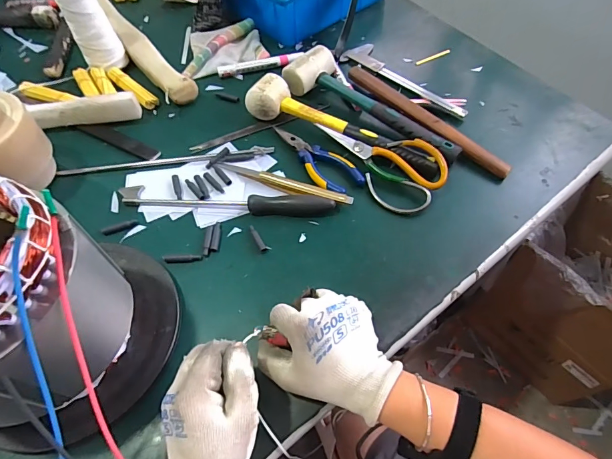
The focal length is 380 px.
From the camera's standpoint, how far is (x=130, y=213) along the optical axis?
47.9 cm

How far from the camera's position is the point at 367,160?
496 millimetres

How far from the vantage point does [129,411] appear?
0.35 metres

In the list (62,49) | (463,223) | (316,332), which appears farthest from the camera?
(62,49)

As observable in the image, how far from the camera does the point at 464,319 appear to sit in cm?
115.6

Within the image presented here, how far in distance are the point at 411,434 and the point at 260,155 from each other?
1.237ft

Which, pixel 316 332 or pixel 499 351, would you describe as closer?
pixel 316 332

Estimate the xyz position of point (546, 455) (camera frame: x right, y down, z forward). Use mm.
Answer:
(189, 178, 280)

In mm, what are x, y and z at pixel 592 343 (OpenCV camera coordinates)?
(643, 258, 792)

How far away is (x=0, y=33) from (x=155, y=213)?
20.18 inches

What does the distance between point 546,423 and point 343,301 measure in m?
1.04

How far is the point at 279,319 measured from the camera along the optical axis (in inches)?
13.58

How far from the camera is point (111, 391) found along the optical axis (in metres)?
0.36

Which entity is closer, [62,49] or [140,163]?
[140,163]

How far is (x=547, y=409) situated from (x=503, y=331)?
28.1 centimetres

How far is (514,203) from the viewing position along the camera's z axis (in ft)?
1.55

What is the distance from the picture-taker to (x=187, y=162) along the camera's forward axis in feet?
1.71

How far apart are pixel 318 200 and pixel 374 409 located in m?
0.24

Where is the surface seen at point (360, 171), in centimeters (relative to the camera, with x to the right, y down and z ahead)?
(7.2, -7.7, 49.4)

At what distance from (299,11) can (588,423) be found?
4.249 ft

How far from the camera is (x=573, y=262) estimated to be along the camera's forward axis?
1.14 meters

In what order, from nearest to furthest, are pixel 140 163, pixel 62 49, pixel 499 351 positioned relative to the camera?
pixel 140 163 < pixel 62 49 < pixel 499 351

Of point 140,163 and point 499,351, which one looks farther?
point 499,351
